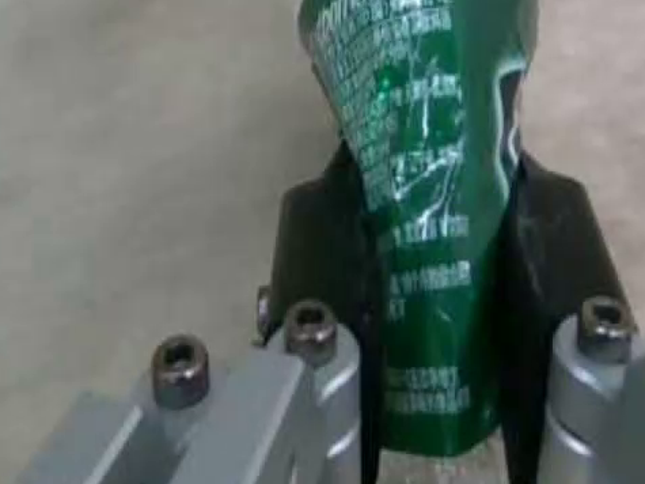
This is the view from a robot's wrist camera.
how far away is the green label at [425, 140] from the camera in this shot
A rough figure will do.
11 cm
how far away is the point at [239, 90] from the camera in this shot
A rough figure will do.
16 cm
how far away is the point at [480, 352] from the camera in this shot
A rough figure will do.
11 cm
